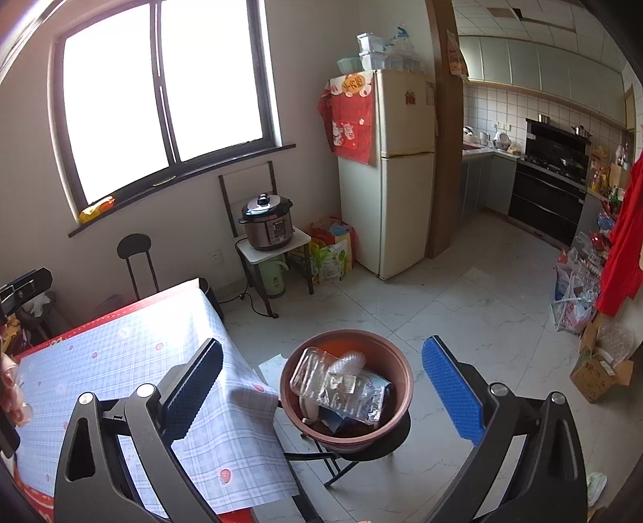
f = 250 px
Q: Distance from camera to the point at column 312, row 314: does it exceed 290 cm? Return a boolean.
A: false
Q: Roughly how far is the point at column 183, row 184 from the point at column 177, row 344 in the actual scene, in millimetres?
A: 1096 mm
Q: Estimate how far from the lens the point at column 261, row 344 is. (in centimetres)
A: 137.0 cm
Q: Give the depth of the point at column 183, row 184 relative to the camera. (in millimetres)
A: 1232 mm
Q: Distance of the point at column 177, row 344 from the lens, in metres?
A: 0.497 m
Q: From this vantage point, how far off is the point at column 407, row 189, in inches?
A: 54.8 in
